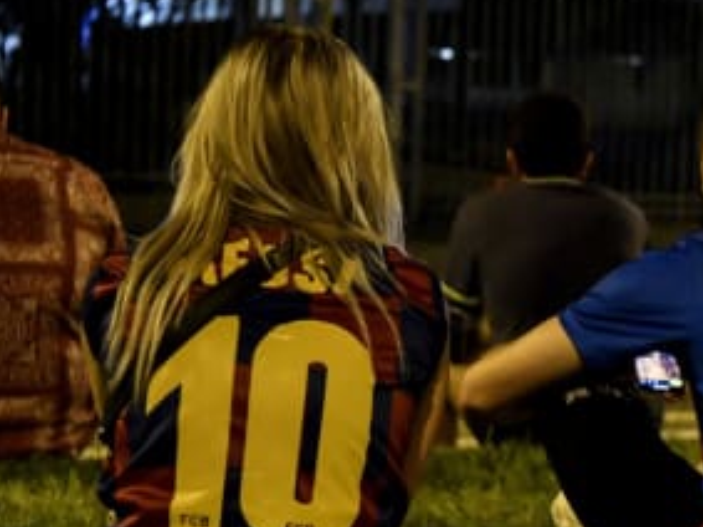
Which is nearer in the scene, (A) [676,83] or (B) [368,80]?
(B) [368,80]

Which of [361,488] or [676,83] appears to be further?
[676,83]

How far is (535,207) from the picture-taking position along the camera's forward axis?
280 inches

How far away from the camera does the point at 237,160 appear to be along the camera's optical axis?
3.74m

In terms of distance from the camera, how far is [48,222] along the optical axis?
5721 millimetres

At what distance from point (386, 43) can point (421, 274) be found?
16.4 meters

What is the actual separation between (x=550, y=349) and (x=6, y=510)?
2299mm

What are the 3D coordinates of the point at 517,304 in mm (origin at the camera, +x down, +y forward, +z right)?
(133, 7125, 539)

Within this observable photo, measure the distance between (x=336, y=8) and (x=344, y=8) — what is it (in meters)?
0.08

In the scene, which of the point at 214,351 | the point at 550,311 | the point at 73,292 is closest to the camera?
the point at 214,351

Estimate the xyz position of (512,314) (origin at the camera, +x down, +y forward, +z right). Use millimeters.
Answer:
(165, 7134, 523)

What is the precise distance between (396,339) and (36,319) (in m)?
2.18

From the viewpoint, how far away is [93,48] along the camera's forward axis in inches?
753

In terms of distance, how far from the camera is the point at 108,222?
5.86 metres

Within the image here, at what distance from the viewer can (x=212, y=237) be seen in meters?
3.67

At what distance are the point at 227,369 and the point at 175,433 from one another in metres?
0.14

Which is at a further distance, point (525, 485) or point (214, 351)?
point (525, 485)

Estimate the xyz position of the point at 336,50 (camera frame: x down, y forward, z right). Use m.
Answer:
(-0.37, 3.85, -0.03)

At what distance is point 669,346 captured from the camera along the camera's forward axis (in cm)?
386

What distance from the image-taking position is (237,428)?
3595 mm

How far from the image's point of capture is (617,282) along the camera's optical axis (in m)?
3.87

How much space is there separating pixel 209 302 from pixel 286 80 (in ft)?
1.35

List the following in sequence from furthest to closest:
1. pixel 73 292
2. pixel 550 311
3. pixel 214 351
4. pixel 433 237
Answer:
pixel 433 237, pixel 550 311, pixel 73 292, pixel 214 351
